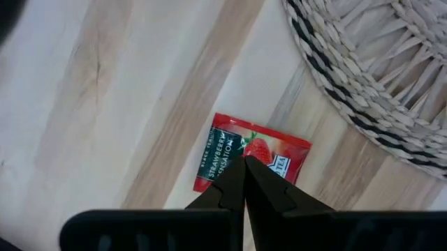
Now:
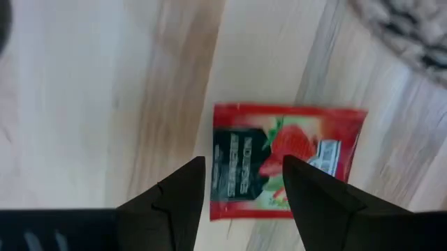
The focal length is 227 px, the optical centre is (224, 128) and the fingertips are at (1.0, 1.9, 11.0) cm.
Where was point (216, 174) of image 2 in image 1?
[205, 157]
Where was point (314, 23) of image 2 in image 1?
[287, 80]
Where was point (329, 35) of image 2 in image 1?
[295, 88]
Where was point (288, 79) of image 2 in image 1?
[264, 109]
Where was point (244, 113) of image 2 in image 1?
[233, 124]
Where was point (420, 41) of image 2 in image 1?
[351, 107]
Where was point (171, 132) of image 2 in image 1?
[186, 123]
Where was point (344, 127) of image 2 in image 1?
[294, 151]
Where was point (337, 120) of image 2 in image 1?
[290, 145]
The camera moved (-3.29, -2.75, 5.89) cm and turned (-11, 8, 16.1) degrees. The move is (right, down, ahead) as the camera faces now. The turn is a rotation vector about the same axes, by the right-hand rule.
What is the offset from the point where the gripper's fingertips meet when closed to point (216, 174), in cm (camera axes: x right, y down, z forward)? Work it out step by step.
Same point in image 1: (205, 157)
Lens distortion: small
Without the rotation = (205, 157) rotated by (11, -8, -16.1) degrees = (176, 123)
Disparity in y = 123 - 174 = -51 px
Pixels from centre = 123 - 128 = -5 px
Depth = (focal length × move down - pixels from centre × move ahead) / disparity = (227 × (-2.75) - (-5) × 5.89) / (-51) = (-624.25 - (-29.45)) / (-51) = -594.8 / (-51) = 11.7 cm
Right of the camera = (x - centre x) × depth / focal length = (216 - 224) × 11.7 / 227 = -0.4 cm
Down from the camera = (y - centre y) × depth / focal length = (174 - 128) × 11.7 / 227 = 2.4 cm
Offset = (right, down, depth) - fingertips = (-0.4, 2.4, 11.7) - (1.0, 1.9, 11.0) = (-1.4, 0.5, 0.7) cm
Between the fingers? maybe
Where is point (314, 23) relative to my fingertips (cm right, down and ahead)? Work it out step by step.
Same point in image 1: (287, 80)
Lens distortion: small
Without the rotation = (287, 80) rotated by (11, -8, -16.1) degrees = (235, 22)
Disparity in x = 235 - 314 = -79 px
Pixels from centre = 235 - 224 = 11 px
Depth = (focal length × move right - pixels from centre × move ahead) / disparity = (227 × (-3.29) - 11 × 5.89) / (-79) = (-746.83 - 64.79) / (-79) = -811.62 / (-79) = 10.3 cm
Right of the camera = (x - centre x) × depth / focal length = (314 - 224) × 10.3 / 227 = 4.1 cm
Down from the camera = (y - centre y) × depth / focal length = (23 - 128) × 10.3 / 227 = -4.8 cm
Offset = (right, down, depth) - fingertips = (4.1, -4.8, 10.3) - (1.0, 1.9, 11.0) = (3.1, -6.7, -0.7) cm
Between the fingers? no
